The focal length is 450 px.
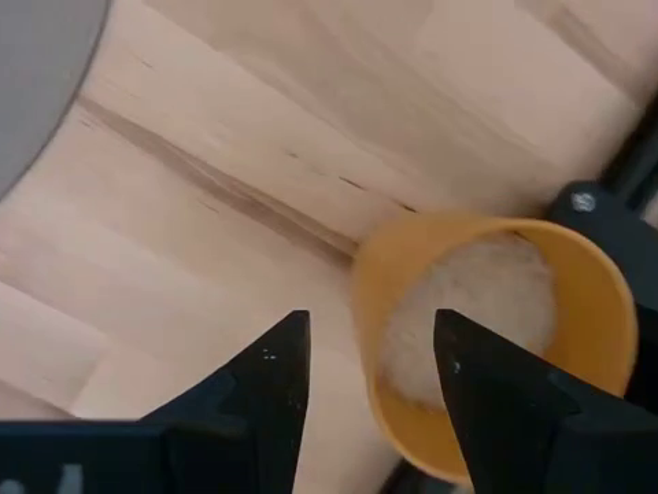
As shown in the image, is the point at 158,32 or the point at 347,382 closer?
the point at 158,32

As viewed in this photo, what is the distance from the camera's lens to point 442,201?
224mm

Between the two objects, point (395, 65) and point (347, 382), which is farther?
point (347, 382)

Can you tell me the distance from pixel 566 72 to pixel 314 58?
125mm

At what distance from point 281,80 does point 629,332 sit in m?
0.174

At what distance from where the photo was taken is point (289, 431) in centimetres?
7.9

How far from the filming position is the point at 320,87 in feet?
0.676

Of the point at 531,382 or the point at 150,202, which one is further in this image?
the point at 150,202

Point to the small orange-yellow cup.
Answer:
[492,291]

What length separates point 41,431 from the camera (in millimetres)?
35

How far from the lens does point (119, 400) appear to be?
225mm

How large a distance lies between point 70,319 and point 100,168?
0.074 meters

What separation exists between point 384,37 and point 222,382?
0.607 feet

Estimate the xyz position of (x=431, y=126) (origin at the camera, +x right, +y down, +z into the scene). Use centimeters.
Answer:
(5.0, -5.8, 21.6)

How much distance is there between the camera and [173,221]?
0.690 ft

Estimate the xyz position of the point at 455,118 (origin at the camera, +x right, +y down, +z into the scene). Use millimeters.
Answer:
(62, -62, 216)

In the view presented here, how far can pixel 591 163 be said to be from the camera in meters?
0.229

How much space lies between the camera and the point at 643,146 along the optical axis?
0.722 feet
